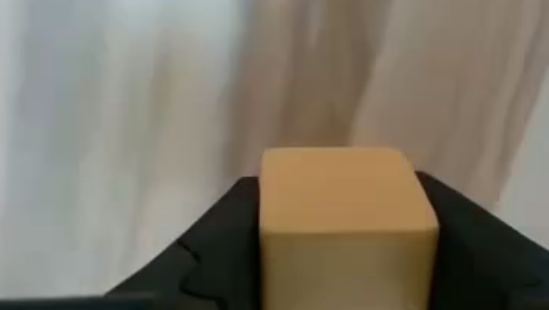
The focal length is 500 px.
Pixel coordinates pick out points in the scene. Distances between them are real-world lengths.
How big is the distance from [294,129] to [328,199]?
0.049m

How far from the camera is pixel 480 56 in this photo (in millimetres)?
124

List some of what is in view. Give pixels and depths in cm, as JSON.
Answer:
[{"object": "orange block", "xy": [340, 236], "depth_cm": 7.8}]

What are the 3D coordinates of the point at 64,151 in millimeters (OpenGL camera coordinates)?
(-56, 1, -134)

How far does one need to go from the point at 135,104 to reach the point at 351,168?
64 millimetres

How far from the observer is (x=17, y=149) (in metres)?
0.134

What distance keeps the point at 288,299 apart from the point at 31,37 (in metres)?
0.093

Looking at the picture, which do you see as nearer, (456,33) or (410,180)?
(410,180)

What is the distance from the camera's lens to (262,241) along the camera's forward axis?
7.9 cm

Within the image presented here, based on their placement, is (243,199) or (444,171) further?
(444,171)

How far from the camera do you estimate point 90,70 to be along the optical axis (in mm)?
127

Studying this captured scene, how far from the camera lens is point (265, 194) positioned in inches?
3.43

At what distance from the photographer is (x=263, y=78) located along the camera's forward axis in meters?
0.127

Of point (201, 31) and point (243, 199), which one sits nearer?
point (243, 199)

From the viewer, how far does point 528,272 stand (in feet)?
0.214

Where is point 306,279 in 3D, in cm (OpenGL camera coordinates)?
(0.5, -2.0, -8.1)

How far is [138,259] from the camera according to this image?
14.4cm
